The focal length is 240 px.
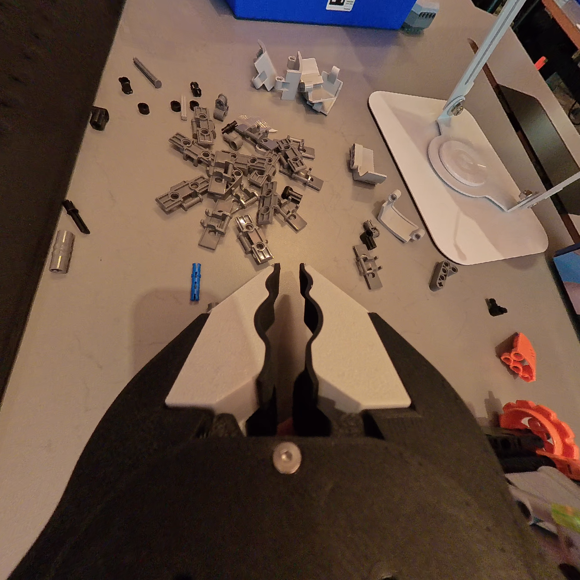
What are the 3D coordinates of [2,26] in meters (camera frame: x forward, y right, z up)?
(0.155, -0.183, 0.168)

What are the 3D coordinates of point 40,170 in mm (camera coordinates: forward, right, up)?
(137, -140, 67)

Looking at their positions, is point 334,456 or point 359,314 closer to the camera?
point 334,456

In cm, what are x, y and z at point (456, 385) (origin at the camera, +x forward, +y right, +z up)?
(17.8, 12.2, -7.0)

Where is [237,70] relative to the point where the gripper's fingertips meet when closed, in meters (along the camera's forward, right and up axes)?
(0.083, -0.051, 0.197)

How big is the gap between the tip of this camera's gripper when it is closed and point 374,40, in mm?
390

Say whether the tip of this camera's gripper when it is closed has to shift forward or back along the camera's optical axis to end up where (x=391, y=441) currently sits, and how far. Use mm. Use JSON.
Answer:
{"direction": "back", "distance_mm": 97}

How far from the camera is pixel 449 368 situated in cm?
18.2

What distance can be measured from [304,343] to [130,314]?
10.3 cm

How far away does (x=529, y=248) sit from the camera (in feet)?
0.843

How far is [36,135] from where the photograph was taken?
140mm

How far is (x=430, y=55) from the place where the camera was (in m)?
0.365

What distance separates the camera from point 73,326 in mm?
128

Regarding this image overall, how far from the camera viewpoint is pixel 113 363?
0.416ft

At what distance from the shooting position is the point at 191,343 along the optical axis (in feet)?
0.263

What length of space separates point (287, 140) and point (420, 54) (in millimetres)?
327

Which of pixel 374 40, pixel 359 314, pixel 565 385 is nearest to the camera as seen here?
pixel 359 314

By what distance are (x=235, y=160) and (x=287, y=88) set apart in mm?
107

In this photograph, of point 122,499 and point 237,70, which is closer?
point 122,499

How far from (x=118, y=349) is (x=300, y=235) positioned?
0.449 feet

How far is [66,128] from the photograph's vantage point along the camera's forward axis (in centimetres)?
15.3

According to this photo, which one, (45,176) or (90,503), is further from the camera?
(45,176)

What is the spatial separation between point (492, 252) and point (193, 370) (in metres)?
0.287

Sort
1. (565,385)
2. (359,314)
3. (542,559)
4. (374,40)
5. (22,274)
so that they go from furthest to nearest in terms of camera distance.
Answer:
(374,40) → (565,385) → (22,274) → (359,314) → (542,559)

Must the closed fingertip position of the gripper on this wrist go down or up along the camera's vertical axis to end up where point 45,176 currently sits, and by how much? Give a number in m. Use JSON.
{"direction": "up", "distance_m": 0.050}

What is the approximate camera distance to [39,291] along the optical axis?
129 millimetres

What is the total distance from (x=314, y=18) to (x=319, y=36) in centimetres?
2.0
